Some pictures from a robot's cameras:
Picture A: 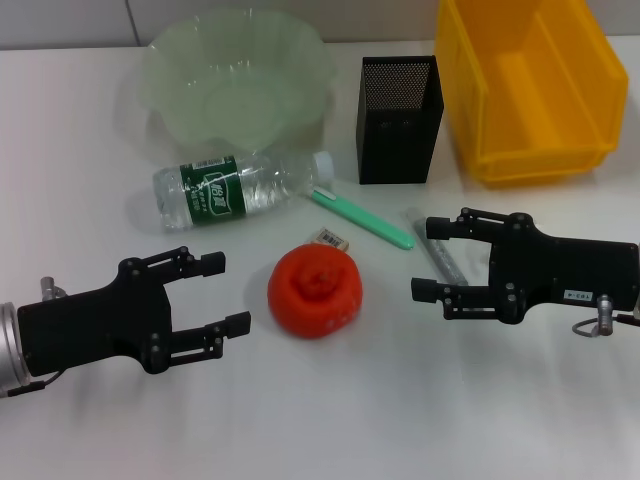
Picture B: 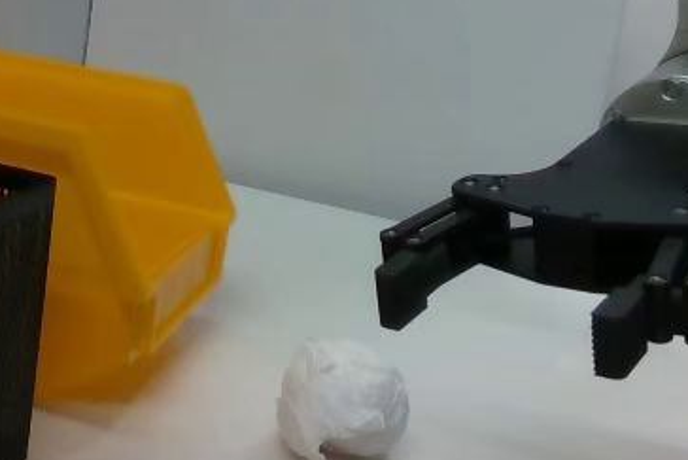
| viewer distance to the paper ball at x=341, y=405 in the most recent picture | 0.445 meters |
